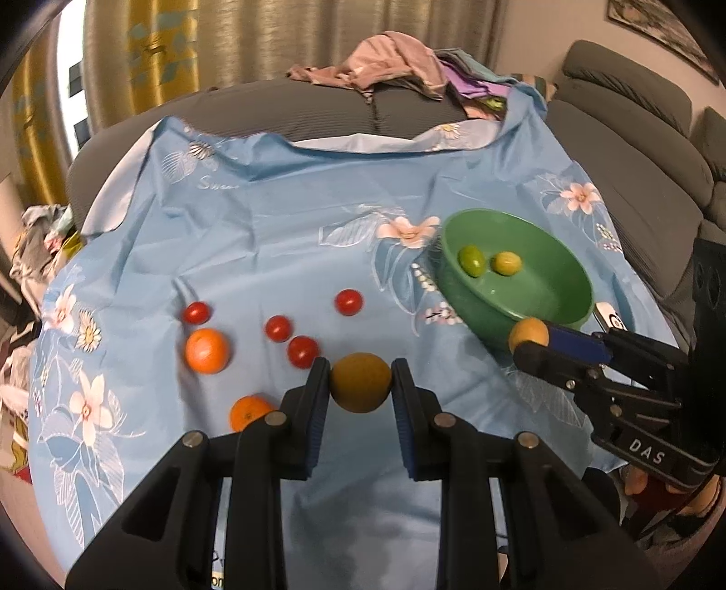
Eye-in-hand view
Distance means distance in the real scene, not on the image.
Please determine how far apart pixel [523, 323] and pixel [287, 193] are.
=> Approx. 45.0 centimeters.
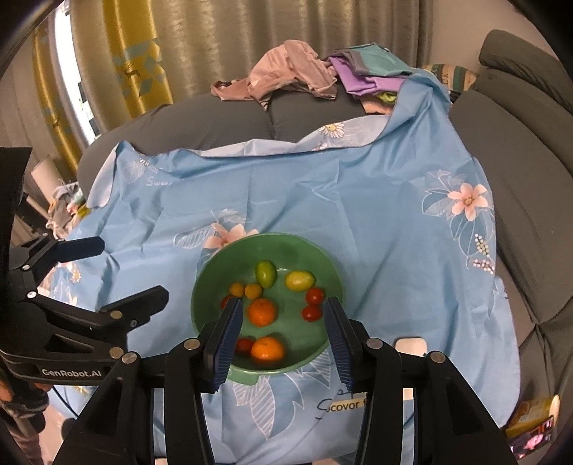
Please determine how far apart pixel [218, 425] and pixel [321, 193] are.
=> Approx. 49.0 centimeters.
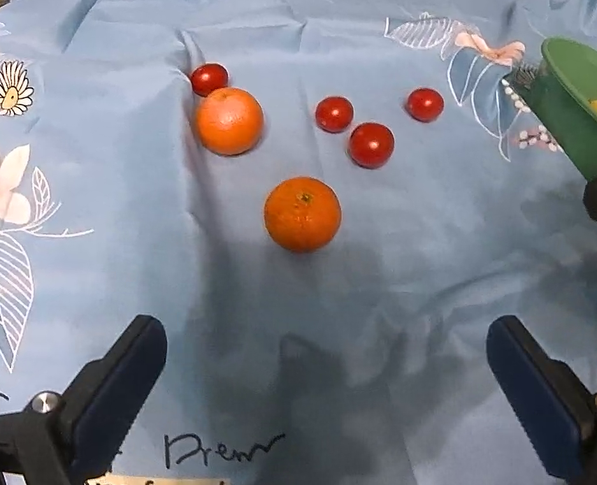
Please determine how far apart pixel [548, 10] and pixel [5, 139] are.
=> Approx. 75.8 centimeters.
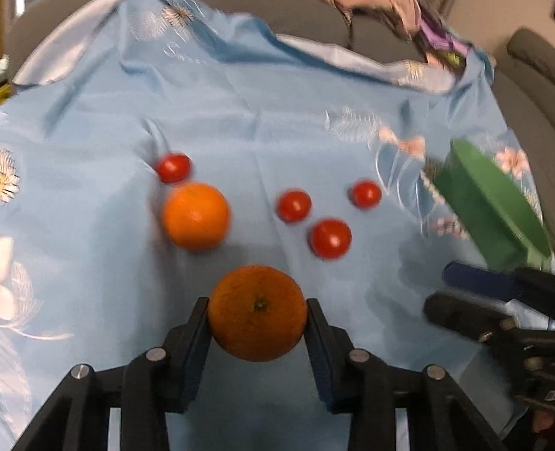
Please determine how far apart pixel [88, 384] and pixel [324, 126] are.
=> Approx. 30.4 centimeters.
